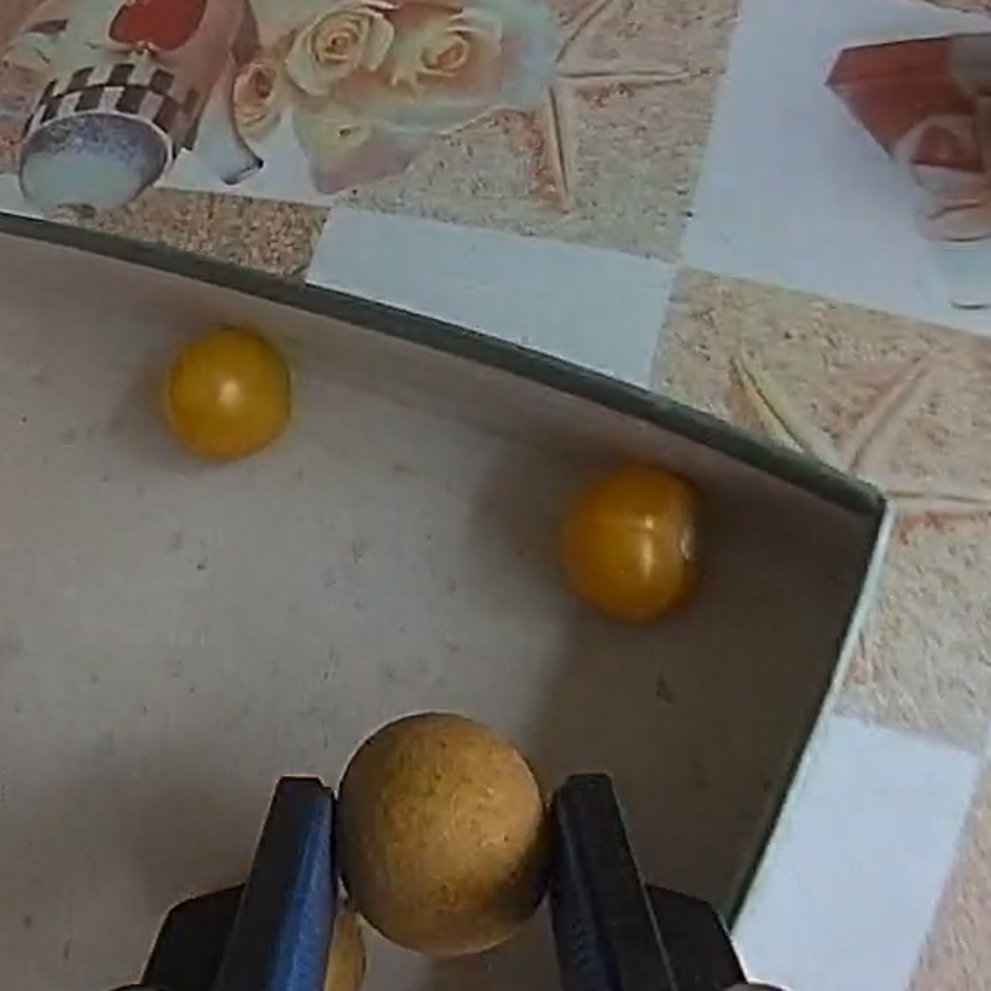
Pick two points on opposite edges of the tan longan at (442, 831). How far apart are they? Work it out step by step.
True size ≈ 2.7 cm
Opposite edges: (442, 712), (442, 958)
Size in pixels = 958 − 712 = 246 px
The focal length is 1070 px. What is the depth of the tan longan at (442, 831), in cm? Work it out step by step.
Distance from the camera = focal length × true size / size in pixels = 1070 × 2.7 / 246 = 11.7 cm
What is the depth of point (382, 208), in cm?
18.9
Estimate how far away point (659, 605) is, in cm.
14.5
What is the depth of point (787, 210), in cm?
16.4
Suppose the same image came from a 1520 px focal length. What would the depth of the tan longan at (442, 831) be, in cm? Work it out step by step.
Distance from the camera = focal length × true size / size in pixels = 1520 × 2.7 / 246 = 16.7 cm
